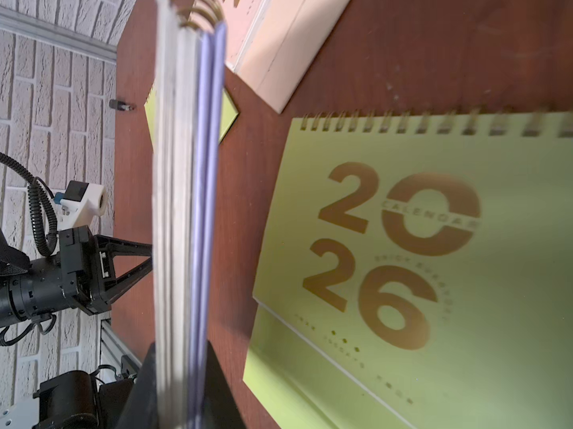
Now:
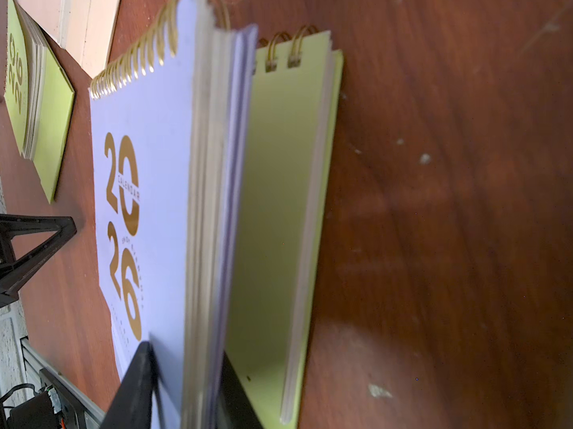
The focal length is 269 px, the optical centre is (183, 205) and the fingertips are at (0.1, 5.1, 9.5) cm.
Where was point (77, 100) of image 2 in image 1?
[239, 121]
